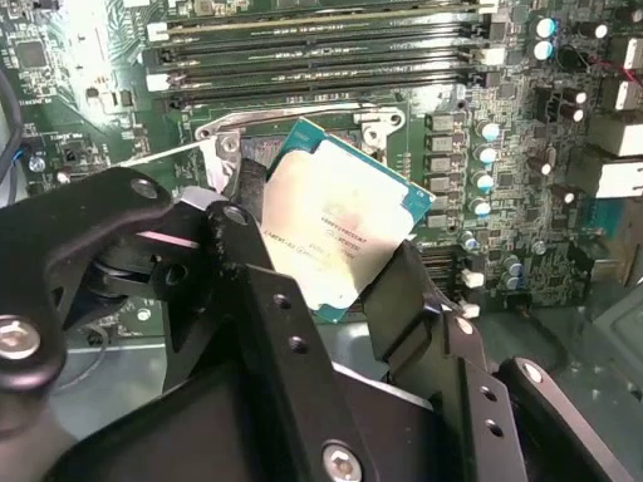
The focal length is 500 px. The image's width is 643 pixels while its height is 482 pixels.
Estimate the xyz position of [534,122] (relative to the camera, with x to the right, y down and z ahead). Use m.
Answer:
(0.106, -0.059, 0.255)

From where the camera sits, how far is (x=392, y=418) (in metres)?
0.086

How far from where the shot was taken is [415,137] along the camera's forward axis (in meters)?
0.254

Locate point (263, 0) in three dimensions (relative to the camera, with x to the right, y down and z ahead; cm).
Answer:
(-2.6, -10.7, 22.1)

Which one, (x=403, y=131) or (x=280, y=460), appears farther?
(x=403, y=131)

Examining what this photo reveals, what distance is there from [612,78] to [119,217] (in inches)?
9.37

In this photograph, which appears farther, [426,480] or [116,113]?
[116,113]

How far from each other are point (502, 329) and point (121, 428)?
265 millimetres

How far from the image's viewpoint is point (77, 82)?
23.0 centimetres

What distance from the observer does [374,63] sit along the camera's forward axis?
0.236 meters

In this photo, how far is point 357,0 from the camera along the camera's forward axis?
0.734ft

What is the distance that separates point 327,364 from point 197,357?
0.028 meters

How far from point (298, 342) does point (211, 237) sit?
0.114ft

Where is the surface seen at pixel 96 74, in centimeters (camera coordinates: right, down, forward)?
(-10.7, -7.9, 22.9)

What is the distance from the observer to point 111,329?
0.292m

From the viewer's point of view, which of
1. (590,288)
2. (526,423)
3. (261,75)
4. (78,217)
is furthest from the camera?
(590,288)

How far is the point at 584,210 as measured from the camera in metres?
0.277

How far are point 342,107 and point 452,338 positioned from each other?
0.158 m

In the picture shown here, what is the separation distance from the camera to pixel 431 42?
9.16 inches

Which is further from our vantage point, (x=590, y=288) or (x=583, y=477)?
(x=590, y=288)

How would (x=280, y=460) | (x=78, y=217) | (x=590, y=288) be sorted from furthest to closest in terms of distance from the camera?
1. (x=590, y=288)
2. (x=78, y=217)
3. (x=280, y=460)

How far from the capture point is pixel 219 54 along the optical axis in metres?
0.227

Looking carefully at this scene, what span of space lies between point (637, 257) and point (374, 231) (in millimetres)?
183
